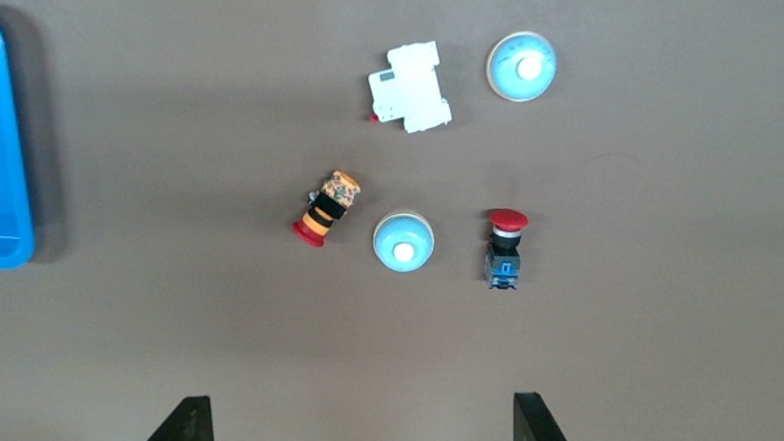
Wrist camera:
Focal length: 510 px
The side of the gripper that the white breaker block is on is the right.
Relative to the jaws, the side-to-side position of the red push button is 12.4 cm to the right.
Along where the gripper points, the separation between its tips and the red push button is 35.4 cm.
